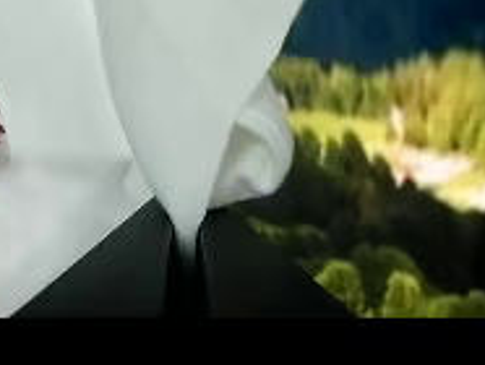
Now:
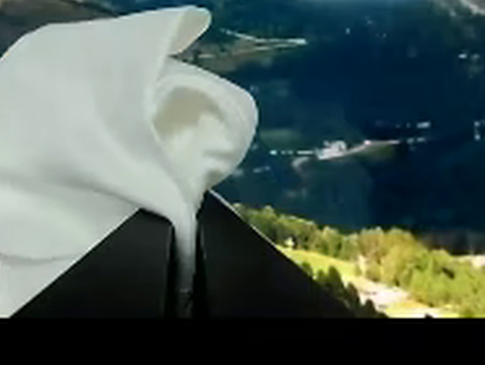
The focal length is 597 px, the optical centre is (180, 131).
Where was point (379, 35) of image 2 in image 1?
out of view
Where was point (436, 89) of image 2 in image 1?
out of view
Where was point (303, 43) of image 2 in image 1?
out of view
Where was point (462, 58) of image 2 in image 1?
out of view
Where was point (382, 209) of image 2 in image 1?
[425, 14]
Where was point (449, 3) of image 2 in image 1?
out of view
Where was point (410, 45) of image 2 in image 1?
out of view
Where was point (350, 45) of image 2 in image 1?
out of view
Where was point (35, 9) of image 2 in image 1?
out of view
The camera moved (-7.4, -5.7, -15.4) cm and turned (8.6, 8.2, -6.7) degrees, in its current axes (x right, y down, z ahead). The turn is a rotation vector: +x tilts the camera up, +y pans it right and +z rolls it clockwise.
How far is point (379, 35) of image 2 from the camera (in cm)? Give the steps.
Same point in image 1: out of view, so can't triangulate
Estimated depth ≈ 45.2 cm
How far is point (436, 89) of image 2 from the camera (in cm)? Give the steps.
Same point in image 1: out of view, so can't triangulate
Estimated depth ≈ 43.3 cm
